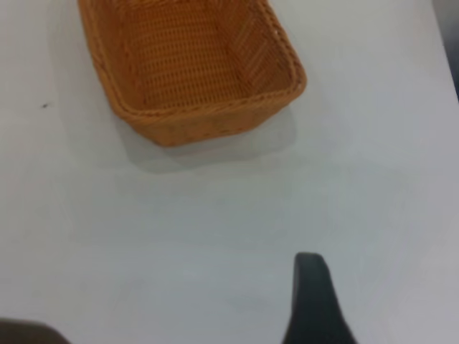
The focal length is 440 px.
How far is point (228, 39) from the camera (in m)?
0.570
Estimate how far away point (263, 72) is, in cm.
50.8
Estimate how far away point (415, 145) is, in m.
0.525
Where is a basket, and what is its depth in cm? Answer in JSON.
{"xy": [191, 71], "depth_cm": 54.7}
